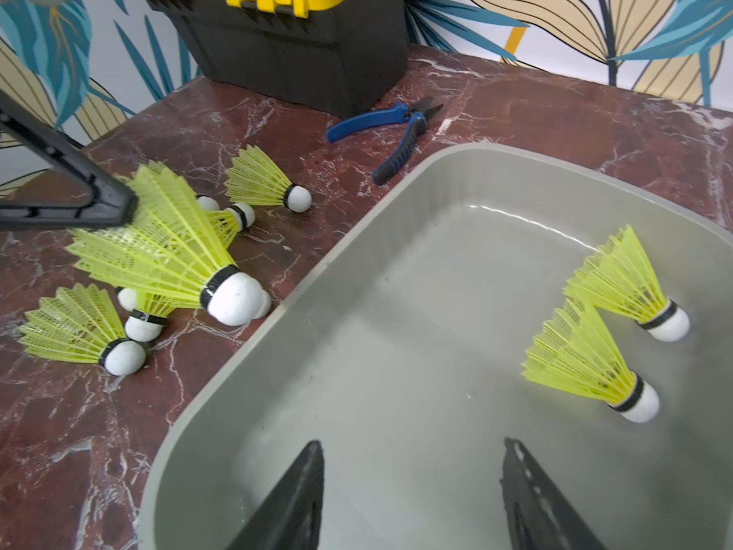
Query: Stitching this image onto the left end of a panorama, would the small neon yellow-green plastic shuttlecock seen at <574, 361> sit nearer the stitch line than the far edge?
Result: yes
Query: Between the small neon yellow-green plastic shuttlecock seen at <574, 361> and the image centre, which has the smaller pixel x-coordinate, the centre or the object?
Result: the centre
